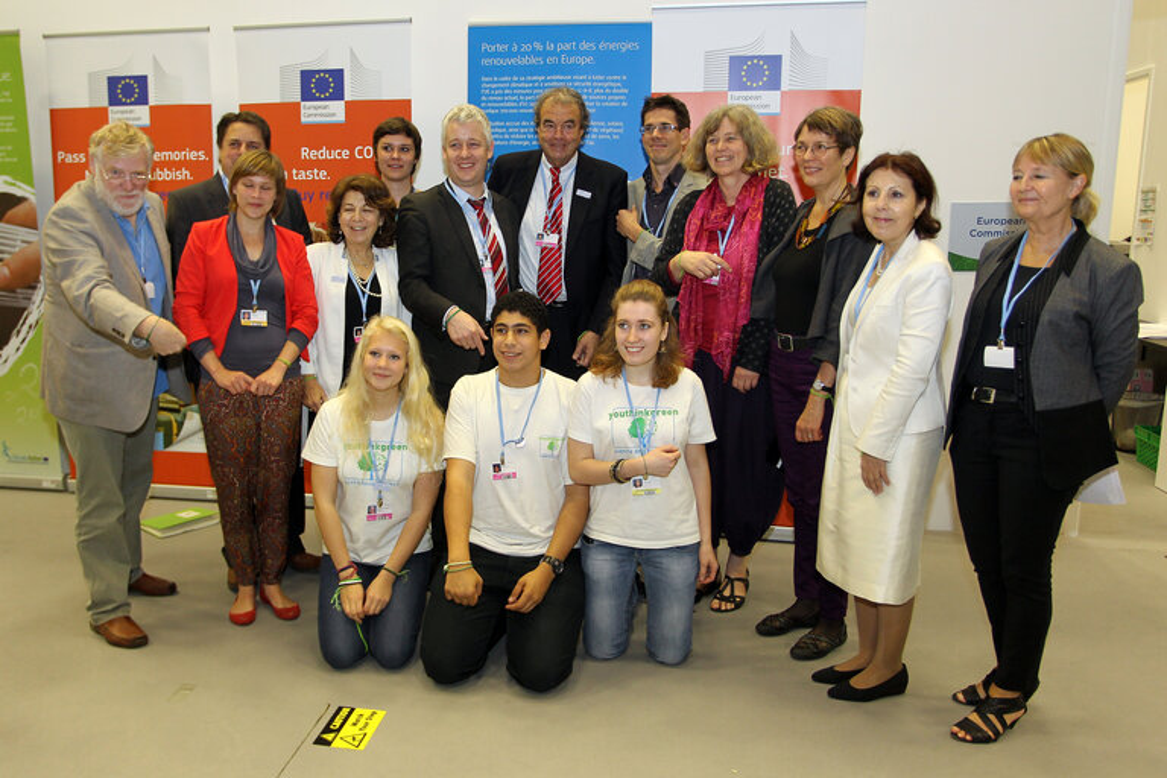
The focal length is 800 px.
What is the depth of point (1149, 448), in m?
5.70
